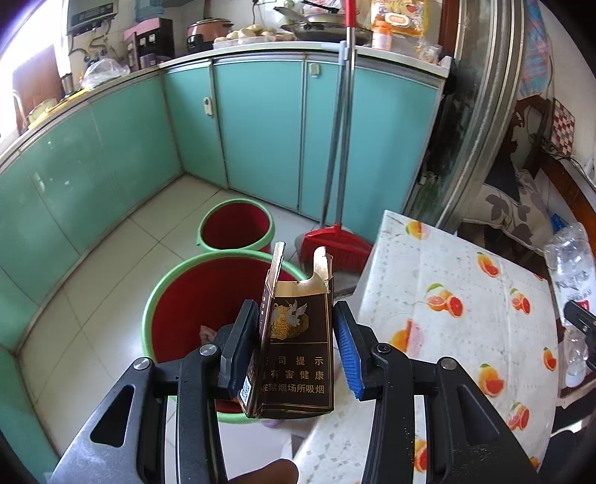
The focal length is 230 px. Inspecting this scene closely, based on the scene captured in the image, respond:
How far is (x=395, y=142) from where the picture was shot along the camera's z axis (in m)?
0.607

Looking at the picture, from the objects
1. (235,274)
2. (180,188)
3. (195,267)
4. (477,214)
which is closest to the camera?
(195,267)

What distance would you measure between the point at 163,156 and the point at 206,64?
2.129ft

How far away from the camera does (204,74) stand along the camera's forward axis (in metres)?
0.724

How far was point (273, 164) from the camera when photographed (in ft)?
3.012

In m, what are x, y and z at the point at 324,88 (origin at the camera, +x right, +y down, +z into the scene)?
(0.097, -0.491, 0.595)

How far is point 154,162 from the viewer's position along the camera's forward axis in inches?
42.92

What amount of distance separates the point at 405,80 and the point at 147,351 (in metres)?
0.800

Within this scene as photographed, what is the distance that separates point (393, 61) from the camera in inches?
16.84

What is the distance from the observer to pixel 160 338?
0.259 m

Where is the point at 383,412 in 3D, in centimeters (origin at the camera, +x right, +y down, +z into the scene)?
(2.4, 4.6, 4.6)

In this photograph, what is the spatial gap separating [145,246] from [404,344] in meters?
1.117

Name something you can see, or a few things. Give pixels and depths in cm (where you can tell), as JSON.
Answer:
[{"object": "torn brown cigarette pack", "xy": [298, 357], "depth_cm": 9.4}, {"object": "table", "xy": [458, 317], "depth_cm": 29.0}, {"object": "teal cabinets", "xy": [260, 126], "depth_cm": 81.4}, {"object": "bottle", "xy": [570, 268]}, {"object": "smaller red bin", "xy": [234, 227], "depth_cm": 82.1}]

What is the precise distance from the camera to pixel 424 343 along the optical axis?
26.8cm

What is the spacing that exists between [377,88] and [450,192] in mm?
369

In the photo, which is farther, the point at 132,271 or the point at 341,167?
the point at 132,271

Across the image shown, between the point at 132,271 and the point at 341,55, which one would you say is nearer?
the point at 341,55

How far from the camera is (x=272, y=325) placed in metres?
0.104
